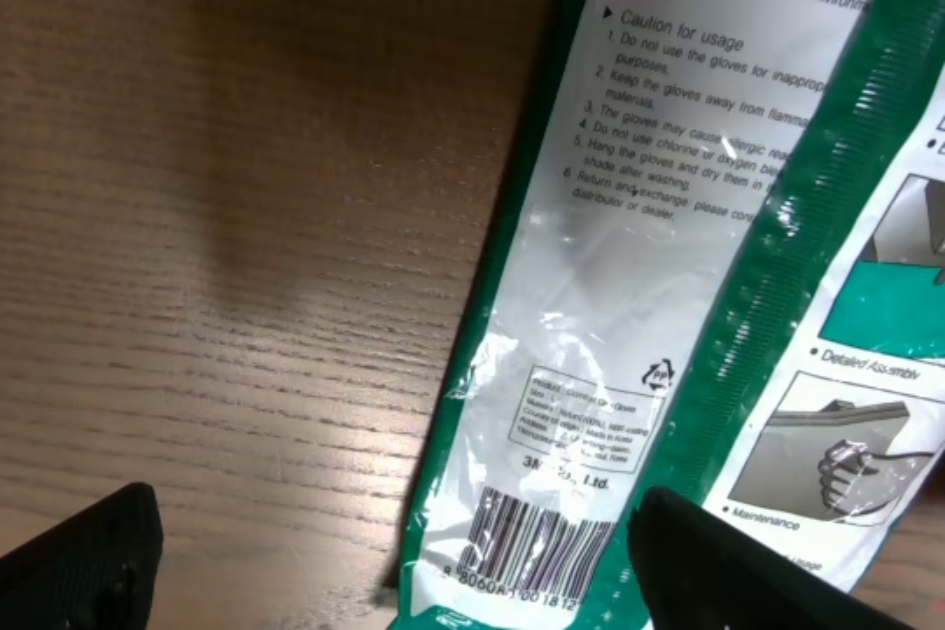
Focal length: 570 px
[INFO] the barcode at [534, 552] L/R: right
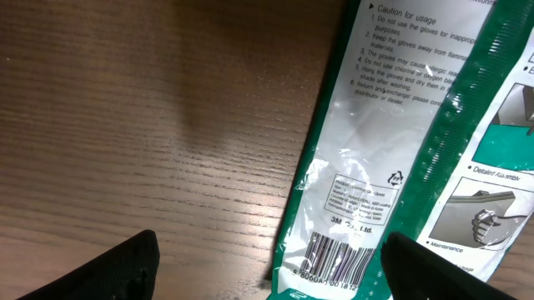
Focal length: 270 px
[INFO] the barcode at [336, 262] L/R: right
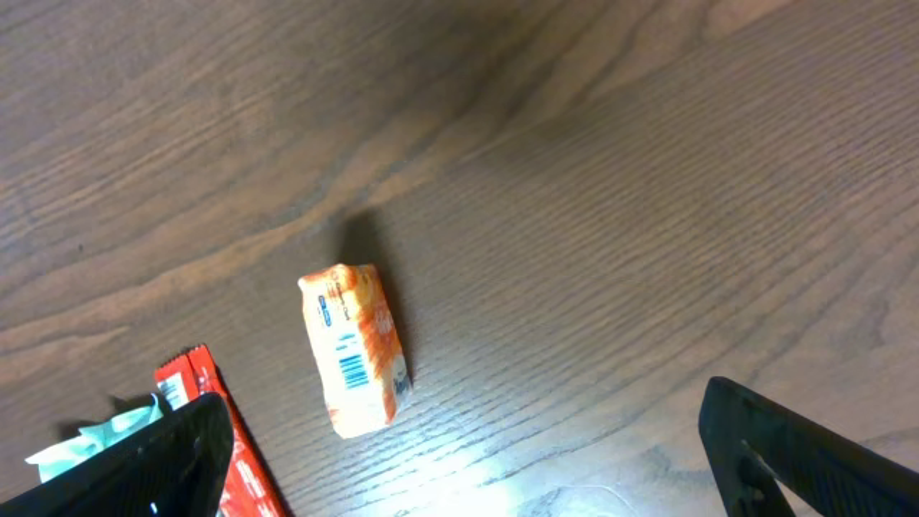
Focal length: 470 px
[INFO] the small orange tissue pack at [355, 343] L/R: left
